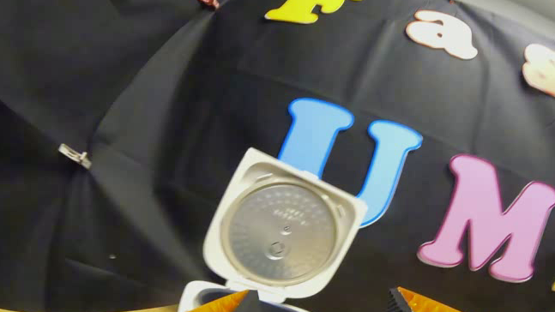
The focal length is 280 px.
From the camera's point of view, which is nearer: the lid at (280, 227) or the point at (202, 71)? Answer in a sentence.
The lid at (280, 227) and the point at (202, 71) differ in depth, and the closer of them is the lid at (280, 227).
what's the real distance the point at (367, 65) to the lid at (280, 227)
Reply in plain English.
Straight-line distance, the point at (367, 65) to the lid at (280, 227): 53.4 centimeters.
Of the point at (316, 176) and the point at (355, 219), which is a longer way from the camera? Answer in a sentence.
Of the point at (316, 176) and the point at (355, 219), the more distant from the viewpoint is the point at (316, 176).
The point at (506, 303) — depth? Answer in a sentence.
The picture puts the point at (506, 303) at a depth of 41.7 centimeters.
